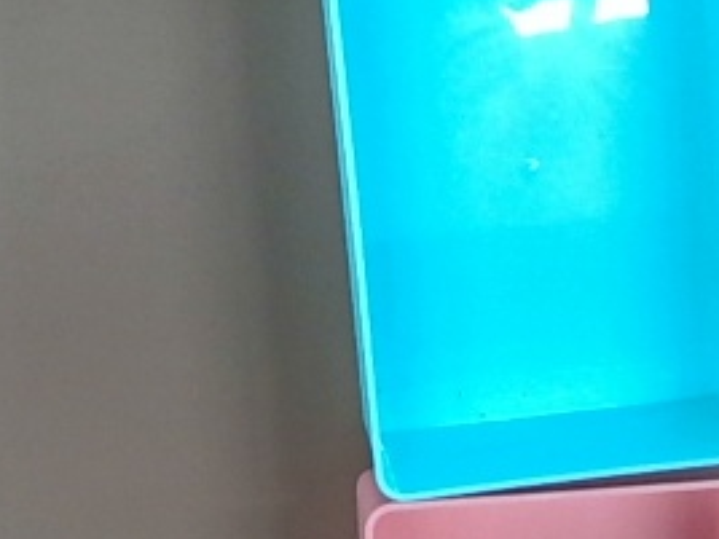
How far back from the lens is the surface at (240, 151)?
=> 0.609 meters.
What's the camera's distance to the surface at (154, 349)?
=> 0.611 meters.
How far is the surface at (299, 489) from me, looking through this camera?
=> 0.629 meters.
